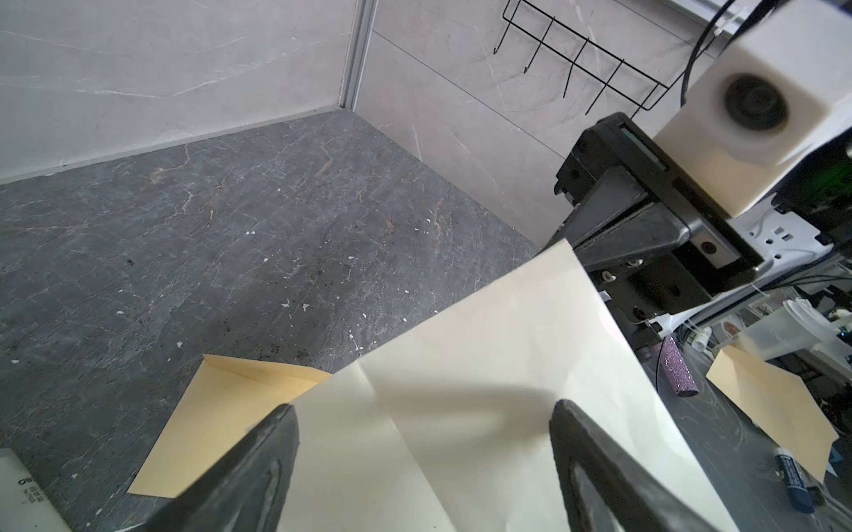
the envelope at (235, 390) sideways correction (m; positive means right) = -0.20
fingers to the envelope at (235, 390) forward along the gripper's pointing direction (m) = 0.16
